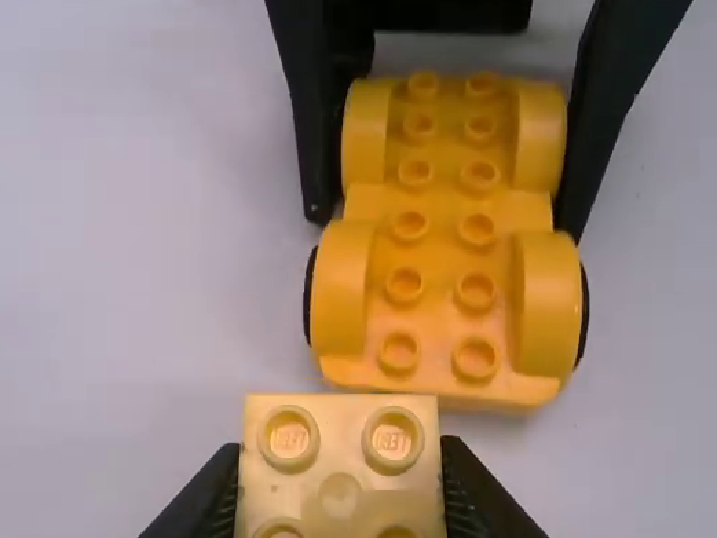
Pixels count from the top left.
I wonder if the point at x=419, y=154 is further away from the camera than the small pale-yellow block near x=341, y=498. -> yes
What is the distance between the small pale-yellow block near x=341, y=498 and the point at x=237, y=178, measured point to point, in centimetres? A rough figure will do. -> about 11 cm
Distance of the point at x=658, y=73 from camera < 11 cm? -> no
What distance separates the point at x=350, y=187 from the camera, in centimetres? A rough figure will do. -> about 13 cm
